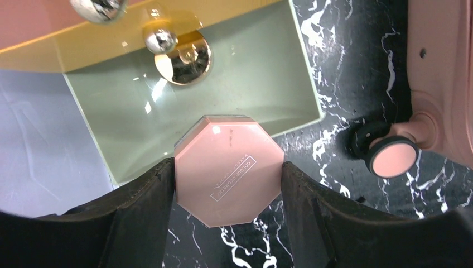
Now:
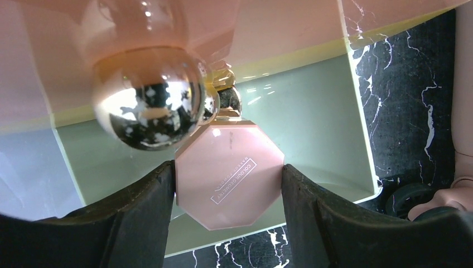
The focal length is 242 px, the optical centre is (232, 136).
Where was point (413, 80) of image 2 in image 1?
[372, 28]
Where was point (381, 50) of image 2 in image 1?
[342, 2]
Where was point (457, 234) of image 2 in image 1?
on the gripper
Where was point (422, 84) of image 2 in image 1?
[382, 31]
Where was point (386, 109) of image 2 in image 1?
[349, 56]
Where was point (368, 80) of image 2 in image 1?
[331, 30]
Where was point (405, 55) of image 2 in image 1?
[364, 5]
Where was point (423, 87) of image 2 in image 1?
[383, 34]
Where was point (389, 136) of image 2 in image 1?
[353, 81]
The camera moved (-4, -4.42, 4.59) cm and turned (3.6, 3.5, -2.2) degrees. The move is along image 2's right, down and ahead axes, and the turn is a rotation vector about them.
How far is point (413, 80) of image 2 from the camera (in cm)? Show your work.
In image 1: (372, 28)
Lens distortion: small
Corrected for the turn = (372, 28) rotated by (-3.6, -3.5, 2.2) degrees = (353, 54)
Disparity in x = 353 − 413 = -60 px
Pixels from centre = 353 − 232 = 121 px
Depth = (focal length × move right − pixels from centre × move ahead) / disparity = (242 × (-4) − 121 × 4.59) / (-60) = (-968 − 555.39) / (-60) = -1523.39 / (-60) = 25.4 cm
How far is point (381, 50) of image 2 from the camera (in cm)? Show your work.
In image 1: (342, 2)
Lens distortion: small
Corrected for the turn = (342, 2) rotated by (-3.6, -3.5, 2.2) degrees = (326, 28)
Disparity in x = 326 − 381 = -55 px
Pixels from centre = 326 − 232 = 94 px
Depth = (focal length × move right − pixels from centre × move ahead) / disparity = (242 × (-4) − 94 × 4.59) / (-55) = (-968 − 431.46) / (-55) = -1399.46 / (-55) = 25.4 cm
